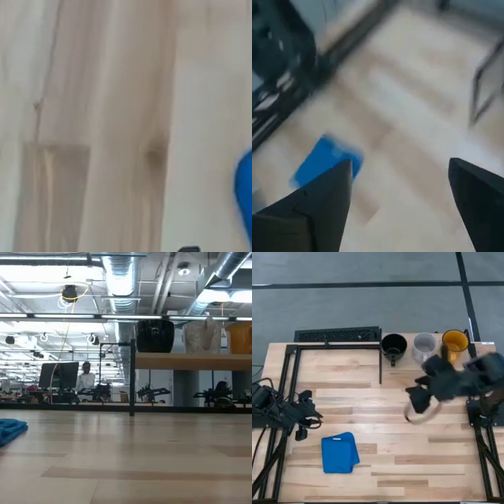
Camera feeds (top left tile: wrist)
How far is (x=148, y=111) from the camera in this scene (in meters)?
0.30

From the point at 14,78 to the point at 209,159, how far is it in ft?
0.42

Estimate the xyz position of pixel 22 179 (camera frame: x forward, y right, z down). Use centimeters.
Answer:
(28.8, -5.6, 3.0)

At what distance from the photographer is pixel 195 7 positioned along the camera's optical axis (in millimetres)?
338

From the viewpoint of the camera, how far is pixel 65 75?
319 millimetres

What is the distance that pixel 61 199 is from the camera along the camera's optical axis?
0.28 m

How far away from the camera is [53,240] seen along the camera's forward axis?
0.27m

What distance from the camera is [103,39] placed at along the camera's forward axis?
0.33 metres

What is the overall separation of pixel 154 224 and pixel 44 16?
15.7cm

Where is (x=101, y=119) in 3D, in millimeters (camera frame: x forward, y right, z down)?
(303, -13, -4)

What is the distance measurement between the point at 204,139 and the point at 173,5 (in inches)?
3.92

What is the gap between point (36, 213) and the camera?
0.28 m

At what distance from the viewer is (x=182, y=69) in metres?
0.32

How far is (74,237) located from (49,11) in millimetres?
152

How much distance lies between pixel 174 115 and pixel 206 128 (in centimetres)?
2.0

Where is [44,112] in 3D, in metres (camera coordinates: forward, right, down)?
(0.307, -0.047, -0.007)

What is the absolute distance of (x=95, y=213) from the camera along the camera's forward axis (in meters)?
0.28

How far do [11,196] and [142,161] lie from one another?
0.243 ft
